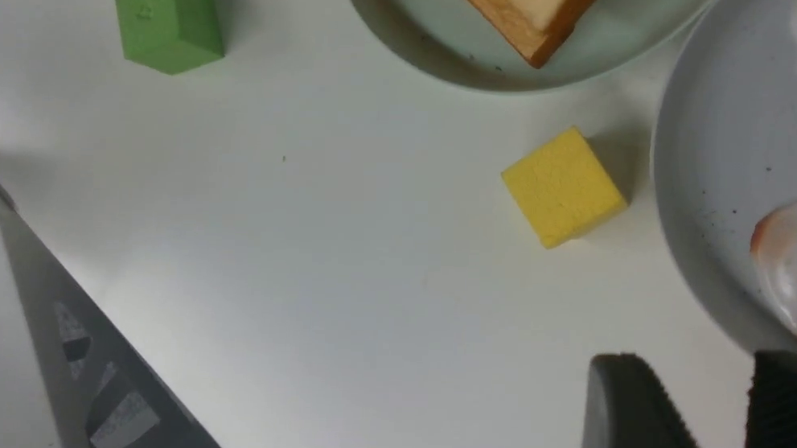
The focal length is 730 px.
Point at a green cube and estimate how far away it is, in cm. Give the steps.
Pixel: (166, 8)
Edge pixels: (120, 32), (216, 15)
Apparent size = √((216 - 120)² + (32 - 15)²) = 97 px
True size ≈ 4.7 cm
Depth = focal length · true size / apparent size = 730 · 4.7 / 97 = 35.4 cm
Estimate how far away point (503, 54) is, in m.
0.324
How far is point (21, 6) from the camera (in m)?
0.428
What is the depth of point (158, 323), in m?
0.387
